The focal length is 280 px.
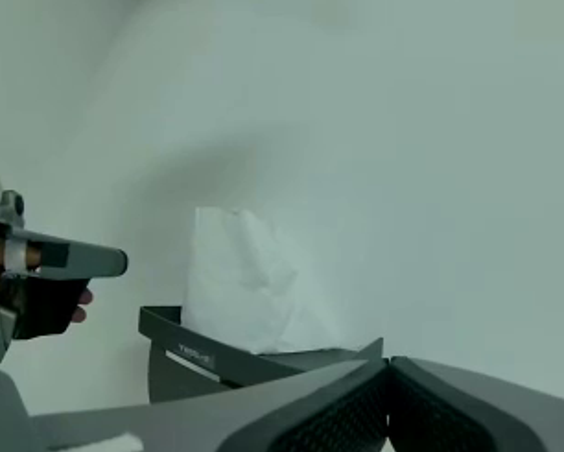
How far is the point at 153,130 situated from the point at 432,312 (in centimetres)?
54.3

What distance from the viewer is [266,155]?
35.6cm

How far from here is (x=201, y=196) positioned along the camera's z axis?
0.42m

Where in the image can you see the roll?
[247,285]

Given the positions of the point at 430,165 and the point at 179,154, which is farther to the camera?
the point at 179,154

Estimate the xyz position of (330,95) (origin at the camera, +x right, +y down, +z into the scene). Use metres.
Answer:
(0.051, -0.159, 0.321)

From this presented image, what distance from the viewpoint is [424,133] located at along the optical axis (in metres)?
0.24

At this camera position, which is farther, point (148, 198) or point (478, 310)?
point (148, 198)

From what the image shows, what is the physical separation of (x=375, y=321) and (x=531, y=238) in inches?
6.30

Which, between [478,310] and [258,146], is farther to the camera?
[258,146]

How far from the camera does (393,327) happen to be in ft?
0.74

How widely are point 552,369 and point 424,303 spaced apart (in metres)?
0.13

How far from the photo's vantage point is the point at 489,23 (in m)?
0.22

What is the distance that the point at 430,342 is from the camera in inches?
8.06

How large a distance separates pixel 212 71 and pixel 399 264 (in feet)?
1.47

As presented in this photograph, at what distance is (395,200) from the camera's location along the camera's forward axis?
0.25 m

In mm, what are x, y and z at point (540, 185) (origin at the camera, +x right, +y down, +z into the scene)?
(215, -37, 166)

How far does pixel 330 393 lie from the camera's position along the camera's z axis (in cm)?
7.6
